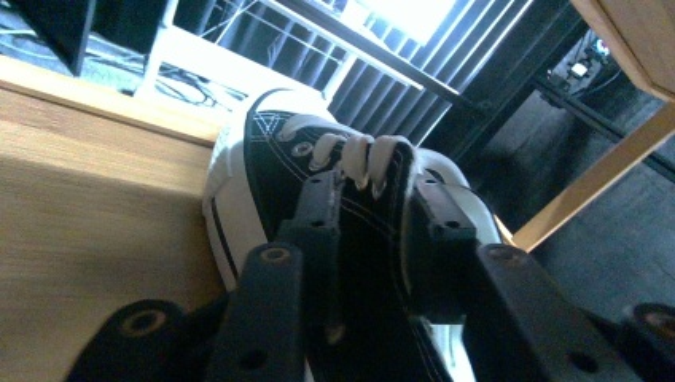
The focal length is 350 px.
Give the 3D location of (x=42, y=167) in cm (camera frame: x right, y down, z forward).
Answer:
(-11.0, -0.8, 12.8)

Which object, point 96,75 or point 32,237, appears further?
point 96,75

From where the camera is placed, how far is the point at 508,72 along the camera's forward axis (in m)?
1.289

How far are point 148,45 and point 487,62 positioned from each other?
1.389 m

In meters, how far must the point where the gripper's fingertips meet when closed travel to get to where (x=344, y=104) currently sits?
1.669

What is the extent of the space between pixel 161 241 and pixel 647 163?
1320 mm

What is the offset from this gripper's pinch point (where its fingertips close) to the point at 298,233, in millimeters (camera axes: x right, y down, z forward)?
(-19, 3, -34)

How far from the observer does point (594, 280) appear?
3.511 ft

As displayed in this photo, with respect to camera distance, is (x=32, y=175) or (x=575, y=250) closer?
(x=32, y=175)

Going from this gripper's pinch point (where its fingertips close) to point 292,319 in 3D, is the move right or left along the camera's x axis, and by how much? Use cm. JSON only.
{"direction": "left", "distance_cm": 1.8}

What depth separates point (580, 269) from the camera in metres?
1.107

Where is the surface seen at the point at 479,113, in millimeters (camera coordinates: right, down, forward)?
(564, -300, 1346)

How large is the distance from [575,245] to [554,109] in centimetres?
50.0

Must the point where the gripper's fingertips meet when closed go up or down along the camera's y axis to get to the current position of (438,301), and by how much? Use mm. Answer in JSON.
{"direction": "down", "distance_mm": 19}

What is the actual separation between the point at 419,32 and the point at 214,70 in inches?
37.69

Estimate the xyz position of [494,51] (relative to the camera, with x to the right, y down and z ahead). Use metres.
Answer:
(0.617, -0.540, 1.333)

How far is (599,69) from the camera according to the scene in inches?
45.68

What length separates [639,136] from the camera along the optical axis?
29.1 cm

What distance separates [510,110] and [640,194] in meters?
0.498

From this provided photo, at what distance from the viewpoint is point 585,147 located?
46.39 inches

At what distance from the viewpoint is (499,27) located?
1328 millimetres

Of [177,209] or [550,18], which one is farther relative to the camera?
[550,18]

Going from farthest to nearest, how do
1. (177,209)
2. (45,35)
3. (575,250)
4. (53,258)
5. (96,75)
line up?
(96,75) > (45,35) > (575,250) > (177,209) > (53,258)

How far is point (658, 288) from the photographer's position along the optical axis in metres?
0.960

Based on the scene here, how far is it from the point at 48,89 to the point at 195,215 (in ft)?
0.292

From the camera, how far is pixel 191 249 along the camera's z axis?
0.134 m

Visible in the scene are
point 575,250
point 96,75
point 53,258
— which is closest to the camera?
point 53,258
